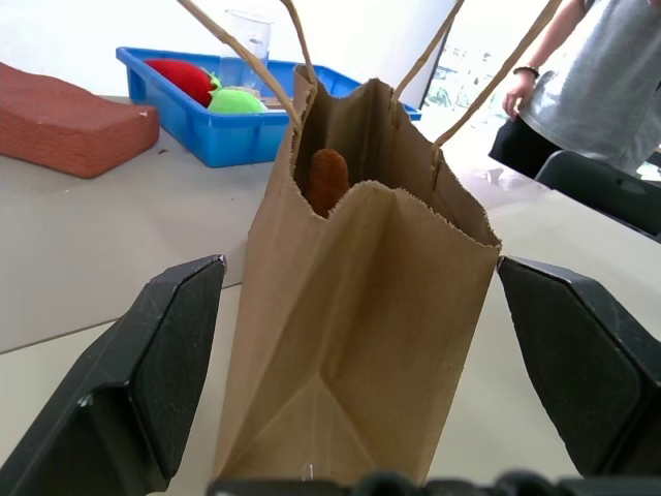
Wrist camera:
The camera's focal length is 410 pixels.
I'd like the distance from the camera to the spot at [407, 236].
112 mm

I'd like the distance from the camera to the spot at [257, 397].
142 mm

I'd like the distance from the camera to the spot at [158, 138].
448 mm

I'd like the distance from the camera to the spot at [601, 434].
68 mm

